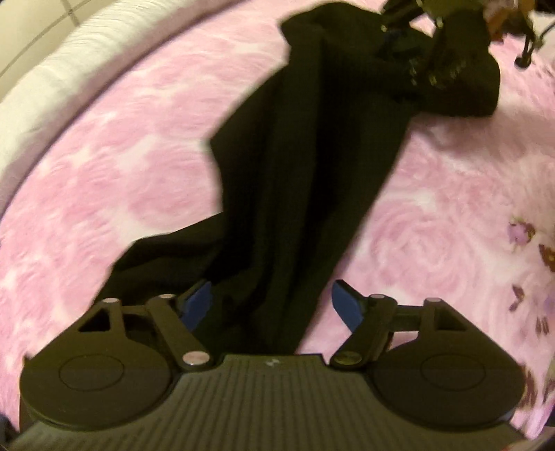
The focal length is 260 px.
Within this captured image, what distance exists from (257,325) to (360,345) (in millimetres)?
127

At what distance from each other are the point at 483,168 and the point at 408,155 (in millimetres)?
99

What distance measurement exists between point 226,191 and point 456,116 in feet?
0.966

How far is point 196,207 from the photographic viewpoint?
0.251 metres

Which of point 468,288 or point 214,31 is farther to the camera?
point 214,31

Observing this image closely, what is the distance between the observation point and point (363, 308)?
0.096 m

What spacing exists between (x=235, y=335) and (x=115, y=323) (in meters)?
0.124

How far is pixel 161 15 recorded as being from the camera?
0.418 meters

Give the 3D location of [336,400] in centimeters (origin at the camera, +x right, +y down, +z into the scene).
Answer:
(1.4, 3.9, 4.6)

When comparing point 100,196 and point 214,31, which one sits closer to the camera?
point 100,196

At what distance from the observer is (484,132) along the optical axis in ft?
0.777

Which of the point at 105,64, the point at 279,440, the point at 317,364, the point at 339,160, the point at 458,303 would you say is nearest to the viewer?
the point at 279,440

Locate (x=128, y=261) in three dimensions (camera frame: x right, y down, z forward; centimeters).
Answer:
(-13.5, 3.5, 21.1)

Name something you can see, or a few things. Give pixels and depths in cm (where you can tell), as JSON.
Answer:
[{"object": "pink rose-patterned blanket", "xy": [434, 222], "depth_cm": 20.3}, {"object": "black garment", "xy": [305, 173]}]

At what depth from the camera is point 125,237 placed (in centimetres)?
25.1

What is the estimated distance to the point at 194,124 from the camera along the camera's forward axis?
320 mm

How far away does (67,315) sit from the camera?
0.220 m

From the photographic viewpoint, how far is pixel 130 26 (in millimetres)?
392
